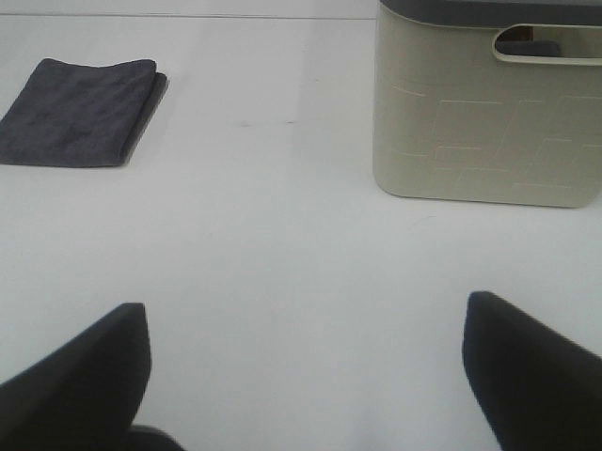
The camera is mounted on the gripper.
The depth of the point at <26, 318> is 39 cm.
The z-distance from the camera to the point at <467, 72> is 34 cm.
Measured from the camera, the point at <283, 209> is 46 cm away.
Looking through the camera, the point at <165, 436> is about 34 cm away.
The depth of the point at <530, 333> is 9 cm.
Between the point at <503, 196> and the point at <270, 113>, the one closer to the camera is the point at <503, 196>.
